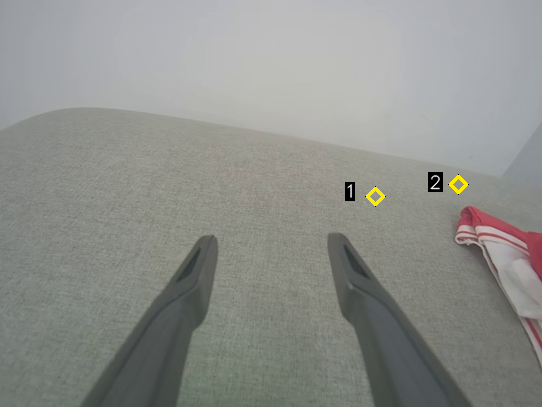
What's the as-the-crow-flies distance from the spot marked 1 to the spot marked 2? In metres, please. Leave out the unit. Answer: 0.141
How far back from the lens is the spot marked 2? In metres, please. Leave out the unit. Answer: 0.343
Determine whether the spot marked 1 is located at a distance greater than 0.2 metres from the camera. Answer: Yes
